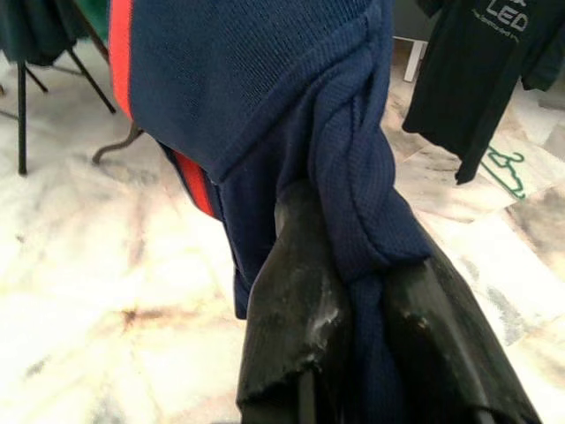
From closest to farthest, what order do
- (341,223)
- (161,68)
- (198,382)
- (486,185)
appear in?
(341,223) → (161,68) → (198,382) → (486,185)

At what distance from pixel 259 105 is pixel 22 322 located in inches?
38.24

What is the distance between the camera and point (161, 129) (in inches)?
4.74

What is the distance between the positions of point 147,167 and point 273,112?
113.8 centimetres

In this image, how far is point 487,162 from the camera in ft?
3.753

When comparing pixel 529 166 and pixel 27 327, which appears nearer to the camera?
pixel 27 327

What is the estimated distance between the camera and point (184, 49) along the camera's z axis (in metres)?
0.096

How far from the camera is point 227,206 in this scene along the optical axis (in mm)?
117

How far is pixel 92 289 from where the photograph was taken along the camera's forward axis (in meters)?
0.852

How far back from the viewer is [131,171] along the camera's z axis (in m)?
1.116

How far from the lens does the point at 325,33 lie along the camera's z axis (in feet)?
0.230

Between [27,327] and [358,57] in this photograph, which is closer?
[358,57]

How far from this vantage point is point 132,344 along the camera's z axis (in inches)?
30.27

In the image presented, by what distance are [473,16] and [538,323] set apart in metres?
0.694

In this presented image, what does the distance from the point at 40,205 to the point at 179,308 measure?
1.849 feet

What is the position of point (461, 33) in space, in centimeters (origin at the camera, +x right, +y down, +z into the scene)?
(39.2, -38.7, 78.7)

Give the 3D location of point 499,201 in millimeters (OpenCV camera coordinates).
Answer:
(627, -15, 1035)

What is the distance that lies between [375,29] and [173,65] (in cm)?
5.9

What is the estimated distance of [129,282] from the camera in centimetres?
86.4

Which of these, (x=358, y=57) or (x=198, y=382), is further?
(x=198, y=382)

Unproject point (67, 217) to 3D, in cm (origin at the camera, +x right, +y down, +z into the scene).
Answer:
(-61.4, 3.0, 99.3)

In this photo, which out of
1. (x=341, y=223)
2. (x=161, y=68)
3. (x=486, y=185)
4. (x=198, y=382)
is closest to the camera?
(x=341, y=223)

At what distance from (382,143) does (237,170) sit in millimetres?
49
